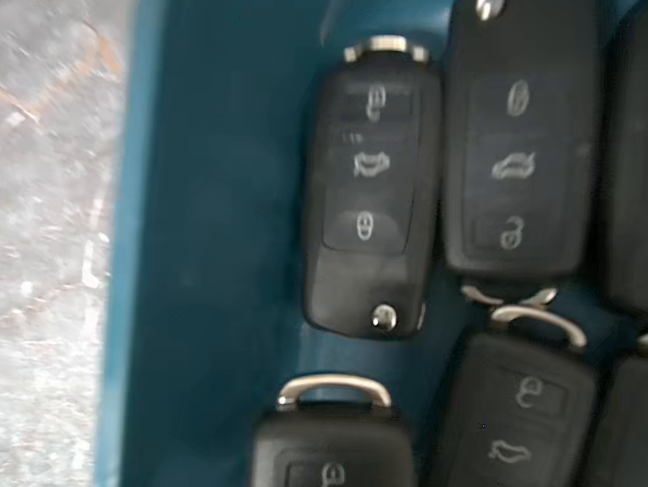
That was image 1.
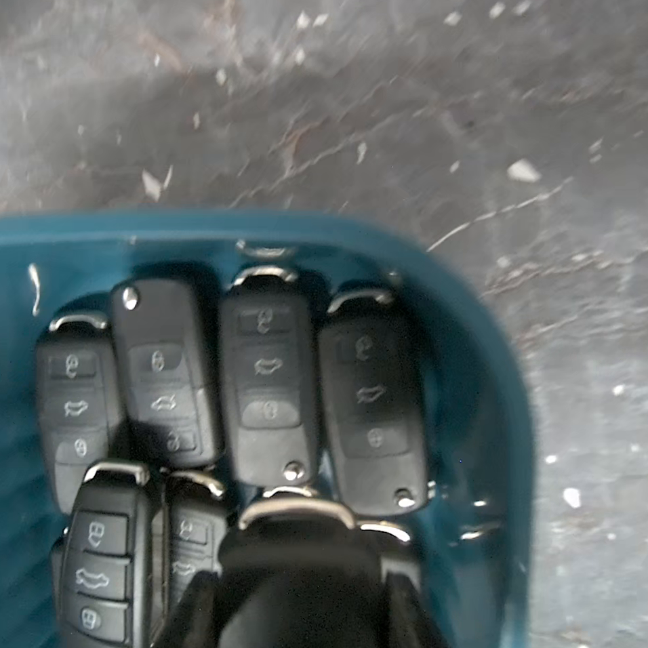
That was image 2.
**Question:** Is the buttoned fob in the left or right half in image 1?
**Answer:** right

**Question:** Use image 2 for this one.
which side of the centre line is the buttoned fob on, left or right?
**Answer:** left

